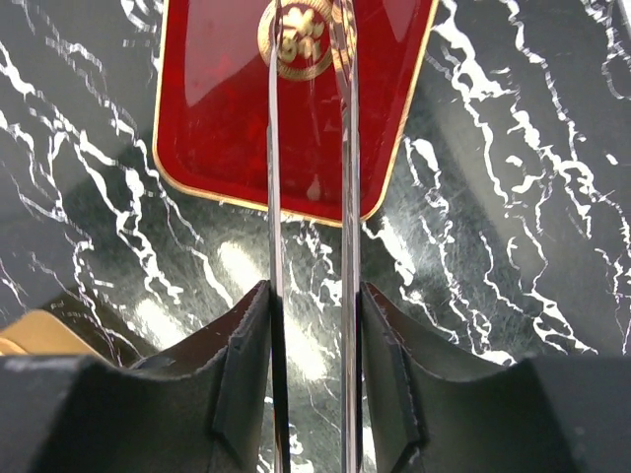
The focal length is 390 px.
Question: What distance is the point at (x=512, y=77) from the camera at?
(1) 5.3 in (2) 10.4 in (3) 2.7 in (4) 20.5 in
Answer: 2

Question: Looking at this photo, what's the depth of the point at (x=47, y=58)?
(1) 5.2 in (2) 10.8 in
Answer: 2

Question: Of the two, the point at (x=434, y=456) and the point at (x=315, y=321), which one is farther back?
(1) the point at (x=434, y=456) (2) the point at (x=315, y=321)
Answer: 2

